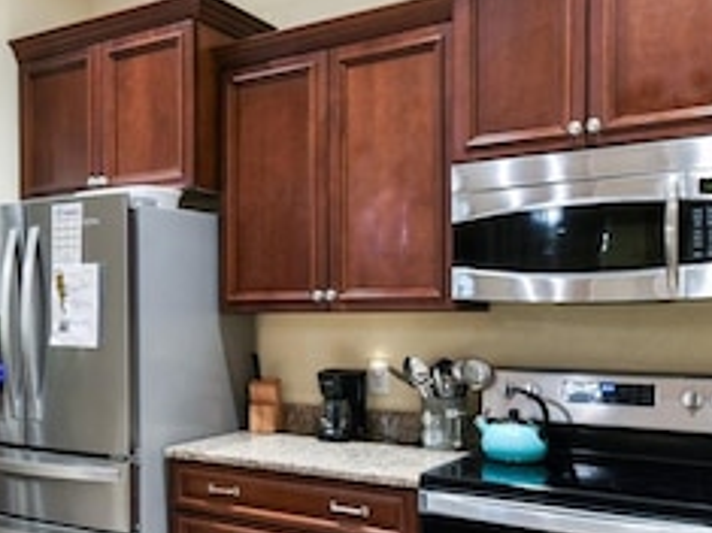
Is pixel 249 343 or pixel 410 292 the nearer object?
pixel 410 292

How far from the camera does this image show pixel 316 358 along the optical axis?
3.36 metres

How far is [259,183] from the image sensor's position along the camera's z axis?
3.18m

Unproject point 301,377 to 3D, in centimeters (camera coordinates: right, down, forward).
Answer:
(-23, 43, 339)

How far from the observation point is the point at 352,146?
3.01 m

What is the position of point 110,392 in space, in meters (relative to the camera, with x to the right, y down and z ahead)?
(-0.82, 0.42, 2.80)

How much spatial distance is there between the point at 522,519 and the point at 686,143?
104cm

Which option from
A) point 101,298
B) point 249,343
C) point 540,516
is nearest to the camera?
point 540,516

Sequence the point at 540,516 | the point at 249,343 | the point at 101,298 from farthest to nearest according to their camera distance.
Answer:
1. the point at 249,343
2. the point at 101,298
3. the point at 540,516

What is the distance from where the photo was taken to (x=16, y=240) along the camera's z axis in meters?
2.97

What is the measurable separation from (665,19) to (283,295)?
1414 millimetres

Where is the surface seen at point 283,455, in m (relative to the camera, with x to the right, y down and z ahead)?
(-0.25, 0.61, 2.81)

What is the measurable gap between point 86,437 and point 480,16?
1803 millimetres

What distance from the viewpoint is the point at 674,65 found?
247 centimetres

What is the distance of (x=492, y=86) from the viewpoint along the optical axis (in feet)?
8.83

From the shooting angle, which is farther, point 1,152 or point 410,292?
point 1,152

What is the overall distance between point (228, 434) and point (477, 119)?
1433 mm

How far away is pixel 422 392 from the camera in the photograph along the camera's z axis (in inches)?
118

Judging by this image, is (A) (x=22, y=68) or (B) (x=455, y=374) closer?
(B) (x=455, y=374)

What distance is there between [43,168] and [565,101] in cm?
201

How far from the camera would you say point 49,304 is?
9.53ft

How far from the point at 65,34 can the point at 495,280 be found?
1.92m

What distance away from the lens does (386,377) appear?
318cm
